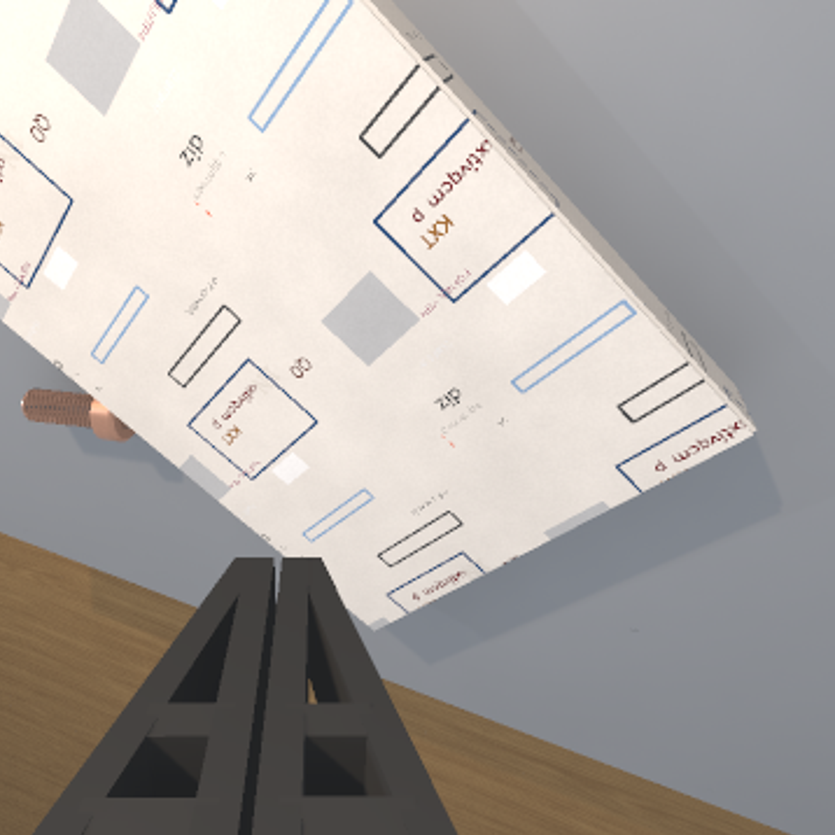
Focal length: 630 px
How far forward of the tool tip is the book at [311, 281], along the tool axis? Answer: roughly 9.1 cm
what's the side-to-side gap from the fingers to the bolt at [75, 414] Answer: left: 7.7 cm
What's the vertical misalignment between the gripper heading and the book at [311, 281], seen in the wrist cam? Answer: up: 2.3 cm
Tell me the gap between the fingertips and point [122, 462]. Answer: roughly 17.6 cm
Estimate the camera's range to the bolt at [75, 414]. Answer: roughly 21.3 cm
